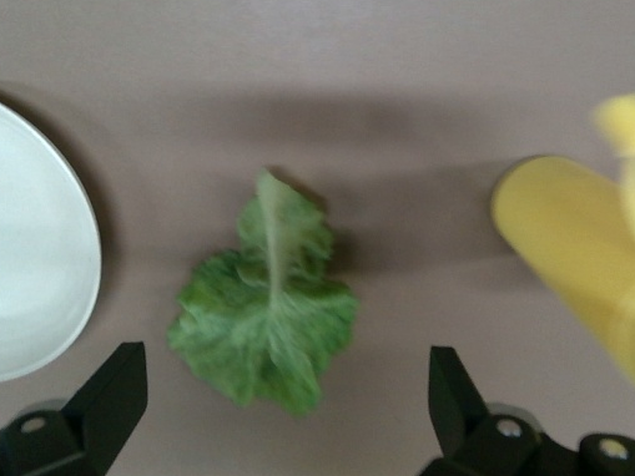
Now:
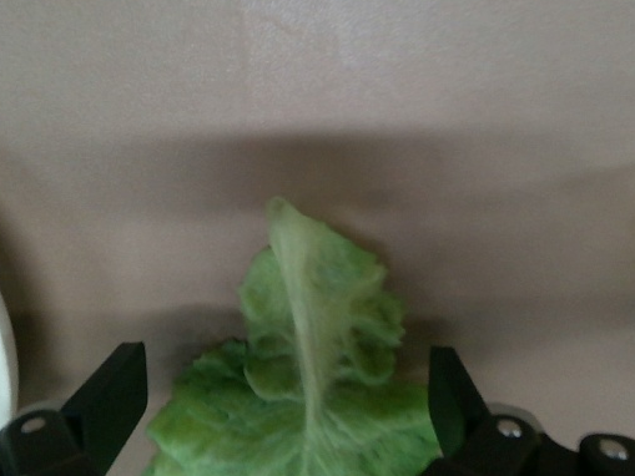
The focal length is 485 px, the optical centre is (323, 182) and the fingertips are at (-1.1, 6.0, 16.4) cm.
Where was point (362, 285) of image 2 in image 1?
[308, 222]
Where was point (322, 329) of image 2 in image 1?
[283, 245]
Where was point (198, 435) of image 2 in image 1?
[206, 302]
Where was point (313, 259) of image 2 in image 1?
[281, 205]
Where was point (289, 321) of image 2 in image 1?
[264, 239]
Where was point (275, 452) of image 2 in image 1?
[251, 315]
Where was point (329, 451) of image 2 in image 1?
[283, 317]
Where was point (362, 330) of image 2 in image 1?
[306, 248]
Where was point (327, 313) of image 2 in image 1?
[287, 236]
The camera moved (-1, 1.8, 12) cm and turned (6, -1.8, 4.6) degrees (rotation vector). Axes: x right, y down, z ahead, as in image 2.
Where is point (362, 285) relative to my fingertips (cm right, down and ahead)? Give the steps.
In image 1: (308, 222)
Lens distortion: small
With the camera's turn undone = (308, 222) rotated by (-6, 1.8, -4.6) degrees = (328, 274)
Disparity in x = 328 - 362 = -34 px
Pixels from centre = 328 - 323 = 5 px
Depth = (focal length * move right - pixels from centre * move ahead) / disparity = (485 * (-1) - 5 * 12) / (-34) = (-485 - 60) / (-34) = -545 / (-34) = 16.0 cm
Right of the camera = (x - centre x) * depth / focal length = (362 - 323) * 16.0 / 485 = 1.3 cm
Down from the camera = (y - centre y) * depth / focal length = (285 - 182) * 16.0 / 485 = 3.4 cm
From the fingertips = (right, down, depth) - fingertips = (1.3, 3.4, 16.0) - (-1.1, 6.0, 16.4) = (2.4, -2.6, -0.4) cm
Between the fingers? no
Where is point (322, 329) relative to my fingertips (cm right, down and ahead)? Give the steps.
In image 1: (283, 245)
Lens distortion: small, but there's too little parallax to triangulate reliably
Depth ≈ 16.8 cm
Right of the camera = (x - centre x) * depth / focal length = (322 - 323) * 16.8 / 485 = 0.0 cm
Down from the camera = (y - centre y) * depth / focal length = (329 - 182) * 16.8 / 485 = 5.1 cm
From the fingertips = (right, down, depth) - fingertips = (0.0, 5.1, 16.8) - (-1.1, 6.0, 16.4) = (1.1, -0.9, 0.4) cm
Between the fingers? maybe
